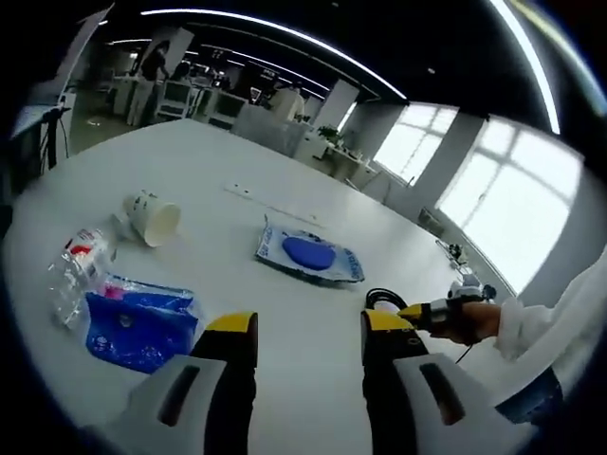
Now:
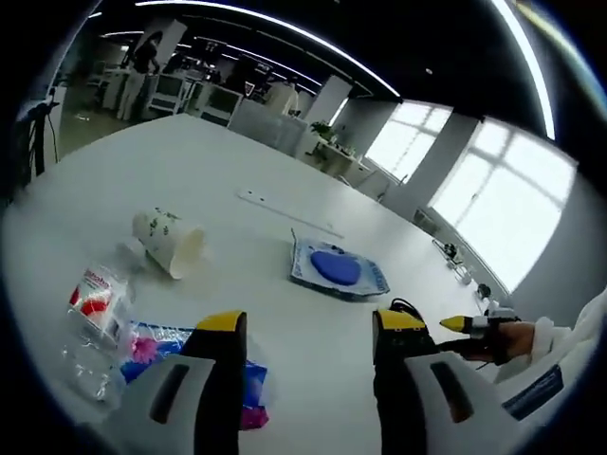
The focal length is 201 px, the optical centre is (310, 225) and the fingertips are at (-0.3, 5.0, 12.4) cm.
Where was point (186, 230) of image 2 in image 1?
[160, 204]
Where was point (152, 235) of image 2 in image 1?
[135, 209]
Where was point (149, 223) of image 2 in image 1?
[134, 200]
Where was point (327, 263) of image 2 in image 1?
[299, 248]
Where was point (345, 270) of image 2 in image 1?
[318, 256]
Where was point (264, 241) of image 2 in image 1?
[239, 225]
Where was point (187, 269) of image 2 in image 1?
[162, 240]
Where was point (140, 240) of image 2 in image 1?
[128, 214]
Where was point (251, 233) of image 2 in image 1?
[228, 219]
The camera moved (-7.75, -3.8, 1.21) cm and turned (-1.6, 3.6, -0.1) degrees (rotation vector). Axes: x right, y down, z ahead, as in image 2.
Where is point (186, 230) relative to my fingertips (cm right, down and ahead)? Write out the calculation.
Same point in image 1: (160, 204)
Lens distortion: too large to triangulate
Depth by eye ≈ 18.4 cm
Right of the camera ≈ -13.2 cm
Down from the camera ≈ 0.6 cm
From the fingertips = (right, down, depth) - fingertips = (-13.2, 0.6, 18.4) - (-0.3, 5.0, 12.4) = (-12.9, -4.4, 6.0) cm
Would closing now pinch that exact spot? no
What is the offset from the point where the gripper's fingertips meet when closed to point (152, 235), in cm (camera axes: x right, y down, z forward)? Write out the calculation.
Same point in image 1: (135, 209)
Lens distortion: too large to triangulate
Depth by eye ≈ 16.7 cm
Right of the camera ≈ -17.1 cm
Down from the camera ≈ 1.1 cm
From the fingertips = (right, down, depth) - fingertips = (-17.1, 1.1, 16.7) - (-0.3, 5.0, 12.4) = (-16.8, -3.9, 4.3) cm
Would closing now pinch that exact spot? no
